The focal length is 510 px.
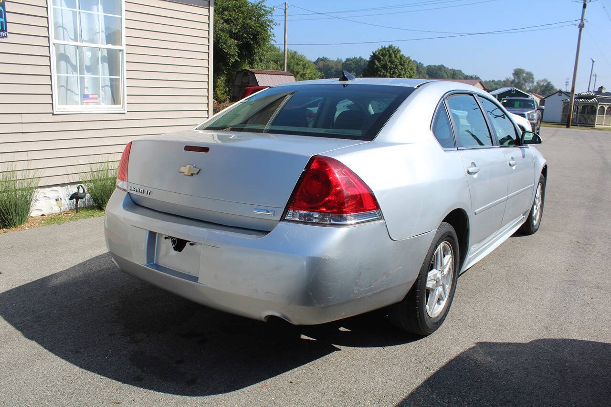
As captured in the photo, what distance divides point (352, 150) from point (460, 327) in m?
1.62

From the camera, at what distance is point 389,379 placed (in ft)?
9.40

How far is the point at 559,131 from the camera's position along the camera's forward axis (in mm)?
32750

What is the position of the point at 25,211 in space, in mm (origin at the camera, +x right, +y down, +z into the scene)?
(-3230, 88, 5914)

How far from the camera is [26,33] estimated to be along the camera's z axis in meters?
6.24

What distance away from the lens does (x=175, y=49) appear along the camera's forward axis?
8.29 m

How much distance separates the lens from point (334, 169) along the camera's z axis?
2600mm

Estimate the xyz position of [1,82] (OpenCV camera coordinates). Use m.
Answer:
(-3.62, -1.44, 6.12)

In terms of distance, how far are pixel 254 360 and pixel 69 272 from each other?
221 cm

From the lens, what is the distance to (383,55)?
7294 centimetres

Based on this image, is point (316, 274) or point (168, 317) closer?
point (316, 274)

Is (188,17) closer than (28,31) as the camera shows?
No

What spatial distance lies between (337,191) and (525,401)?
1472mm

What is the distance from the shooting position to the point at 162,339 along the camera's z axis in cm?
325

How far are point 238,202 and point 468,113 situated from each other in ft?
7.44

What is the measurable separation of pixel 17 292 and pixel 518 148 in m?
4.45

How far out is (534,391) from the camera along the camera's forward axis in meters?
2.76

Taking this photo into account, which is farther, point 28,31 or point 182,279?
point 28,31

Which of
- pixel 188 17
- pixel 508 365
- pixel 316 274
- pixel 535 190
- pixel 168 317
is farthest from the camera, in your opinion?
pixel 188 17

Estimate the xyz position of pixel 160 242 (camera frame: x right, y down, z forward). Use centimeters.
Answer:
(-83, 22, 294)

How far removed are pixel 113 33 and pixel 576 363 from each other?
697cm

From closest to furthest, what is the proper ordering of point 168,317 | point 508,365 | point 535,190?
point 508,365, point 168,317, point 535,190

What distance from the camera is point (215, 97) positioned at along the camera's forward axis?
31.4 m
